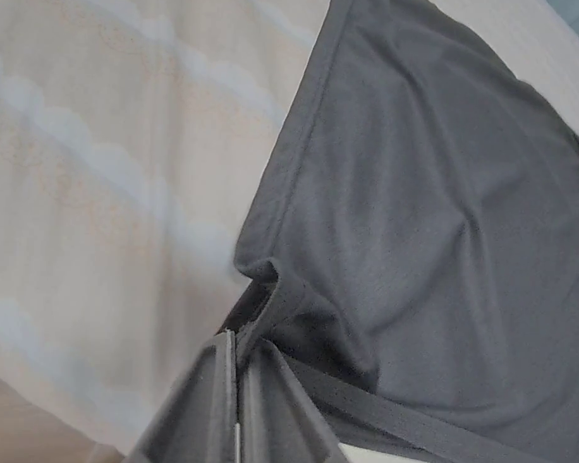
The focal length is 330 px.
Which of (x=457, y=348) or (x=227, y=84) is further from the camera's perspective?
(x=457, y=348)

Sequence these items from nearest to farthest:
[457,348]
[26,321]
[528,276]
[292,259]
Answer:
[26,321]
[292,259]
[457,348]
[528,276]

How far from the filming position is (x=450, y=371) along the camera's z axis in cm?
17.5

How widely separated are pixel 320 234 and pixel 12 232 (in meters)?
0.131

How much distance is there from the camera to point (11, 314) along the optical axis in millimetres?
96

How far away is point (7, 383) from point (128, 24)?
0.588ft

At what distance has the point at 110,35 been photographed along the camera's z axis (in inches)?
5.19

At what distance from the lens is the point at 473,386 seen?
7.15 inches

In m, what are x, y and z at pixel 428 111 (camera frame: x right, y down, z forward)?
(0.102, -0.082, 0.220)

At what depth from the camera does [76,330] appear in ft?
0.348

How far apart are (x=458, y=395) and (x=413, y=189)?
0.122 metres

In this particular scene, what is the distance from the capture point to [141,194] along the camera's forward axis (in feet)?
0.412

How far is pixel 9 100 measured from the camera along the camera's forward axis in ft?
0.336

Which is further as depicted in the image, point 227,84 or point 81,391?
point 227,84

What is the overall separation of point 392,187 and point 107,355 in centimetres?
16.1

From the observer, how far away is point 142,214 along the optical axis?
124 mm

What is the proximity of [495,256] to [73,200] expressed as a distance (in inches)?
10.06

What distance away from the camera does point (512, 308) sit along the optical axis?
22.3 cm

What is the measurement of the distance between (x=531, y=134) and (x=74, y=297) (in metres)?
0.404

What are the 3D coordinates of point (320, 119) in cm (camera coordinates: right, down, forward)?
(1.8, -6.0, 17.3)

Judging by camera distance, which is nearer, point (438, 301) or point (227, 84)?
point (227, 84)

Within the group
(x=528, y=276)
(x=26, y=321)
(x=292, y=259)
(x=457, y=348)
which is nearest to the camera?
(x=26, y=321)

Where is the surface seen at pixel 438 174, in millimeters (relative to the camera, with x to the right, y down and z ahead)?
(97, -34, 205)
